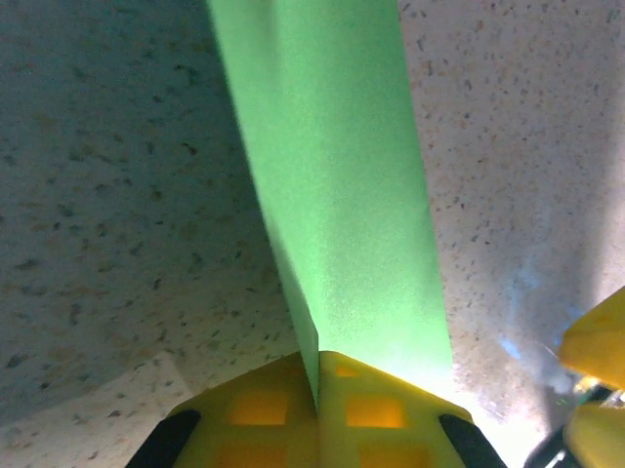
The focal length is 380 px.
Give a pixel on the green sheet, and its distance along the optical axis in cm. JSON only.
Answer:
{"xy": [342, 195], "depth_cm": 11.4}

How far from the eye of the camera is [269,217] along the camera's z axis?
101mm

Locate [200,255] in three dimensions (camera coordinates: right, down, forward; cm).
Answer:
(-2.7, 0.6, 9.3)

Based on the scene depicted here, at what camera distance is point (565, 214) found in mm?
217

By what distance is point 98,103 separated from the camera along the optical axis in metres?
0.072

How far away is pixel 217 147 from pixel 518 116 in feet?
0.436

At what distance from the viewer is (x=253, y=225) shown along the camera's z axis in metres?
0.099

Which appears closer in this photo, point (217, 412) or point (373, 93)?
point (217, 412)

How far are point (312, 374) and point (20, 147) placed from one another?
0.069 metres

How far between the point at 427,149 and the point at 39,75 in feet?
0.358

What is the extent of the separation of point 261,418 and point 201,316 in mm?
35

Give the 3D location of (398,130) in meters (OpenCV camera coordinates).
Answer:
(0.027, -0.033, 0.120)

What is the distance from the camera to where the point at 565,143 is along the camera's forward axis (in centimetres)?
19.2

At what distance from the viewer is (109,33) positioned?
70mm

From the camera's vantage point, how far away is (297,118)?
98mm

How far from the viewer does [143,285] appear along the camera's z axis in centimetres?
8.7

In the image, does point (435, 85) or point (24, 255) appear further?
point (435, 85)

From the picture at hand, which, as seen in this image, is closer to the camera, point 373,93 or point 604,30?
point 373,93
